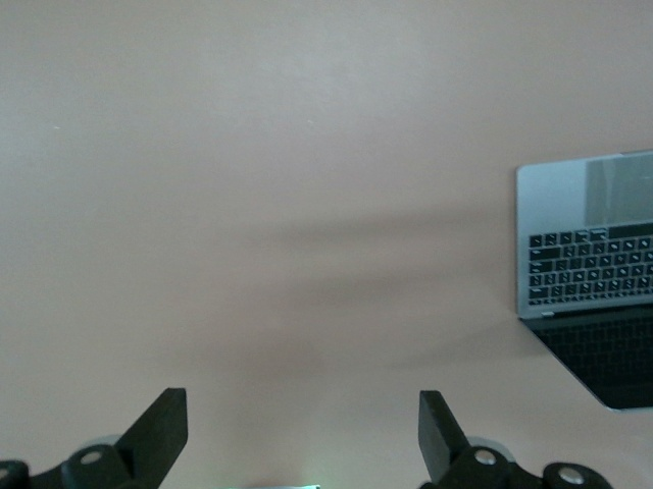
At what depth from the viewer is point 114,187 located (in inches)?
20.62

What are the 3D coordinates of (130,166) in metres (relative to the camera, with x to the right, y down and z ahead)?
(-0.261, -0.108, 0.515)

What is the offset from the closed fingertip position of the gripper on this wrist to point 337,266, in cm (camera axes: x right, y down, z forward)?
(2.1, -3.9, 37.6)

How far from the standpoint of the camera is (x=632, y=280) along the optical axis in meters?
0.525

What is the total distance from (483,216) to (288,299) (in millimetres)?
285

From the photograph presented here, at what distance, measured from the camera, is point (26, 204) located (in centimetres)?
53.5

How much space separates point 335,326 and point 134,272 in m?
0.294

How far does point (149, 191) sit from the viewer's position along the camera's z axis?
523mm

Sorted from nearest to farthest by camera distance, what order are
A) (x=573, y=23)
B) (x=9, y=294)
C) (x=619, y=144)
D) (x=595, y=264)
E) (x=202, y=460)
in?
(x=573, y=23) < (x=619, y=144) < (x=595, y=264) < (x=9, y=294) < (x=202, y=460)

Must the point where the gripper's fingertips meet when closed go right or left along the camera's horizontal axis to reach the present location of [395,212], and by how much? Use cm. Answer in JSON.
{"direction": "right", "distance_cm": 9.6}

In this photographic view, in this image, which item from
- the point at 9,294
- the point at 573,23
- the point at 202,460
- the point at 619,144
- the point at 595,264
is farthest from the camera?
the point at 202,460

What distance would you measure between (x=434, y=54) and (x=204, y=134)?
11.69 inches

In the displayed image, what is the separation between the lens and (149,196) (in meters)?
0.525

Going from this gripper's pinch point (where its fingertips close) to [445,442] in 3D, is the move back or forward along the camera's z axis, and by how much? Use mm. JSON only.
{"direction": "back", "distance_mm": 49}

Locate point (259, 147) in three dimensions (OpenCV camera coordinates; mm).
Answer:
(-89, -130, 501)

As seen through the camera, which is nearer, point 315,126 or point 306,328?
point 315,126

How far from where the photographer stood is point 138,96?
0.491 meters

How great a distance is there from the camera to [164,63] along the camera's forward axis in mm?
479

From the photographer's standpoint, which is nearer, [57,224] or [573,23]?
[573,23]

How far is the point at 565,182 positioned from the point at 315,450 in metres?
0.531

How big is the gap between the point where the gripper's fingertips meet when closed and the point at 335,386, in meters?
0.450

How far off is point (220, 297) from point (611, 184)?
1.753 feet

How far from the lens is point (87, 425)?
0.630 m

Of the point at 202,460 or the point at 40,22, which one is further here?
the point at 202,460

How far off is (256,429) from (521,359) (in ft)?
1.359

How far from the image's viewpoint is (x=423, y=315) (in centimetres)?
55.3

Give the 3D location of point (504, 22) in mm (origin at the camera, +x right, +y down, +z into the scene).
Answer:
(202, -262, 452)
